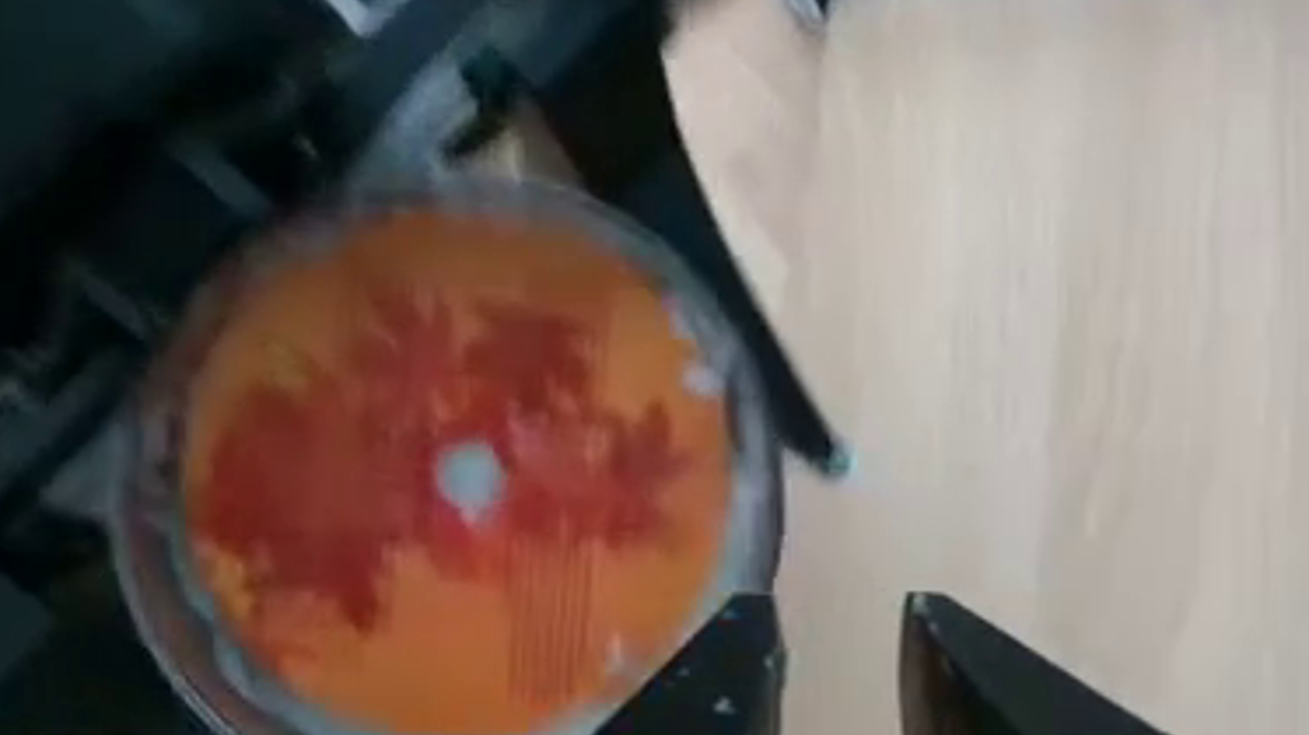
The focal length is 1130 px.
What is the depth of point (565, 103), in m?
0.147
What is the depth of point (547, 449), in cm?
14.9
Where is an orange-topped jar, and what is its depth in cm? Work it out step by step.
Location: (449, 484)
Edges: (184, 688), (679, 271)
Size in pixels = √((679 − 184)² + (688 − 271)²) = 647 px
Actual size ≈ 8.2 cm
Distance from the camera = focal length × actual size / size in pixels = 1130 × 8.2 / 647 = 14.3 cm
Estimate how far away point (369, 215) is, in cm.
14.6
